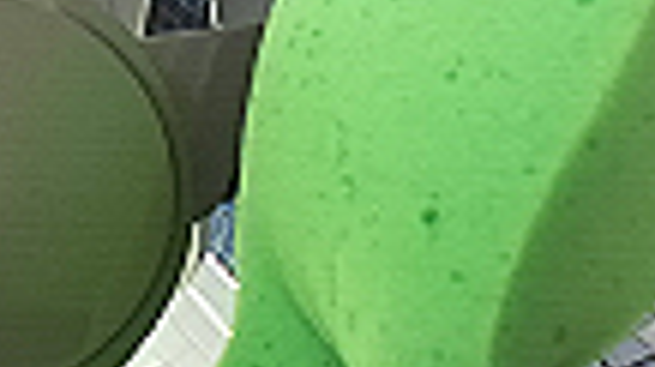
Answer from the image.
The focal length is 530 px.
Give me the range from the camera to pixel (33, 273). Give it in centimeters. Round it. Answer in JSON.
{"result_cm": 13}

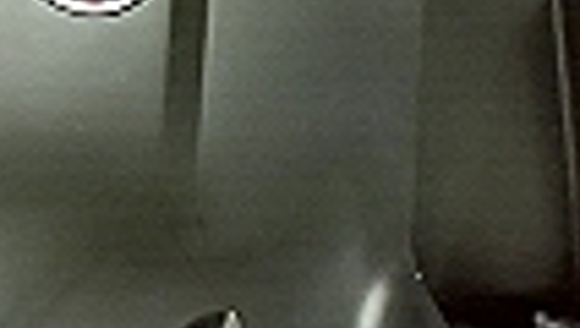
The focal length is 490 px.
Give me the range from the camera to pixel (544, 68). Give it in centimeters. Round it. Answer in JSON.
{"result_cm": 37}

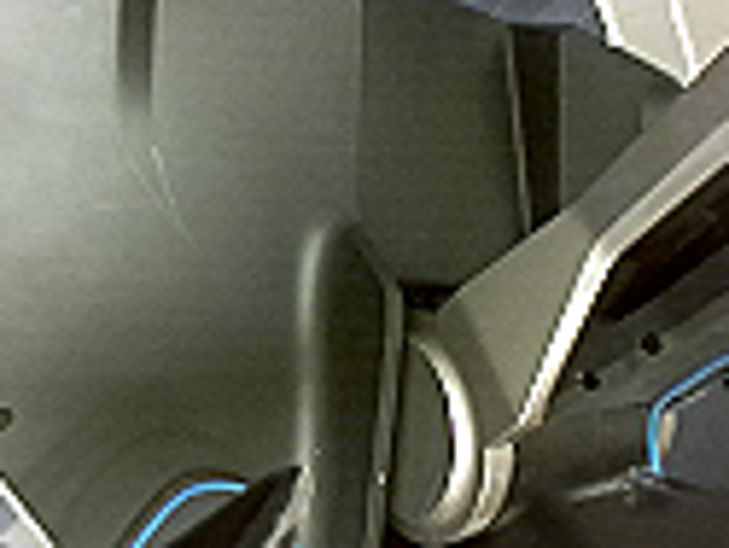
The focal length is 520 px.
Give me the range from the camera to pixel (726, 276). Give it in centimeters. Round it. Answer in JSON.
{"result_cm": 19}

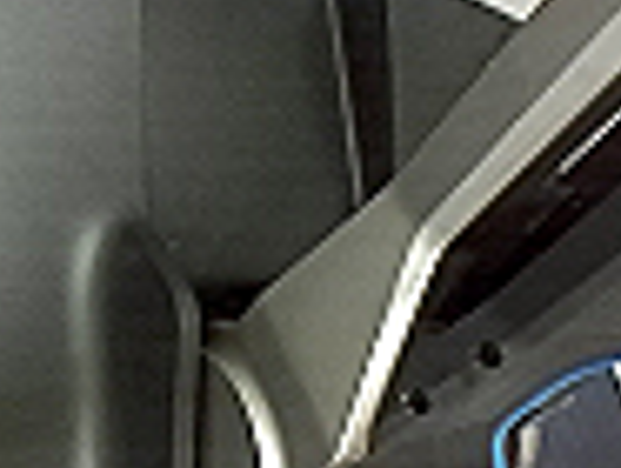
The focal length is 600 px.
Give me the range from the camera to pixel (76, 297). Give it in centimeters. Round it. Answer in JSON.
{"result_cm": 26}

